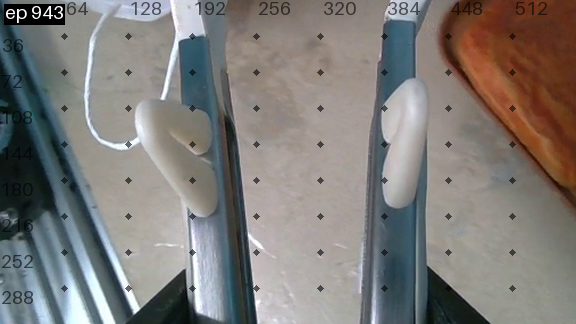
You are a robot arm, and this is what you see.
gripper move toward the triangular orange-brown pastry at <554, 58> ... right: 13.2 cm, up: 0.1 cm, forward: 15.8 cm
